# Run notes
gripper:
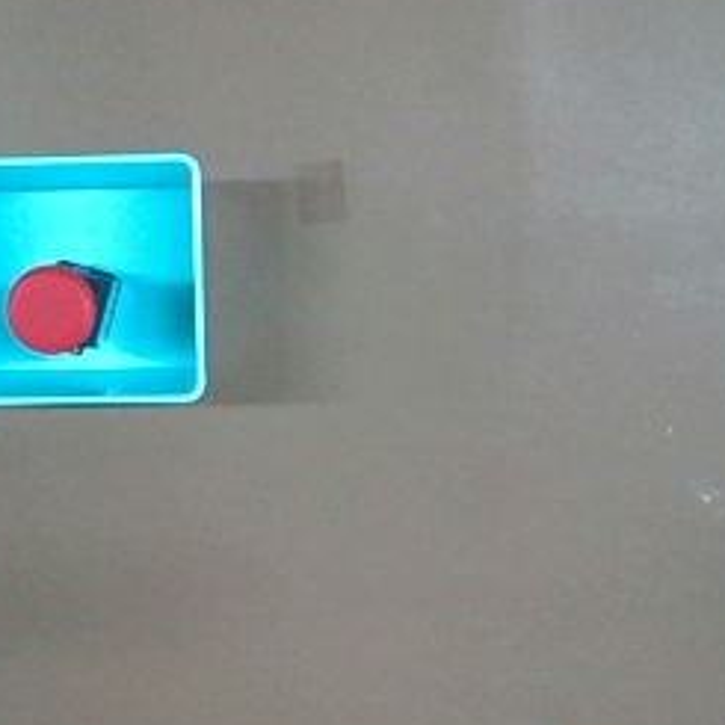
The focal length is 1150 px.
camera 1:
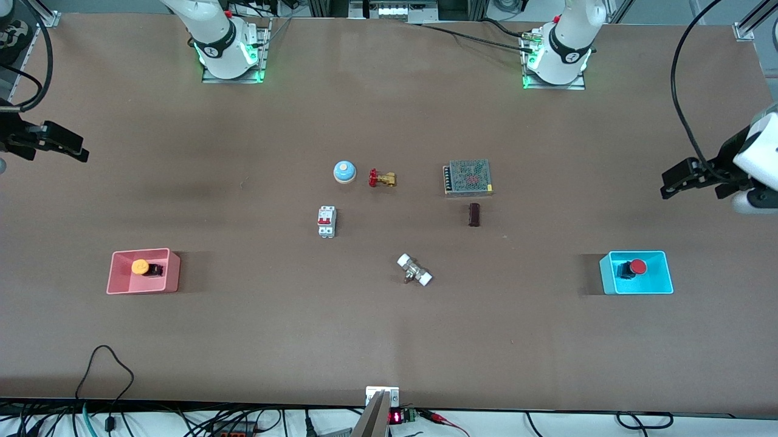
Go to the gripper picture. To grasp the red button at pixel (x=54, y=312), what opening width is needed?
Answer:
3.7 centimeters
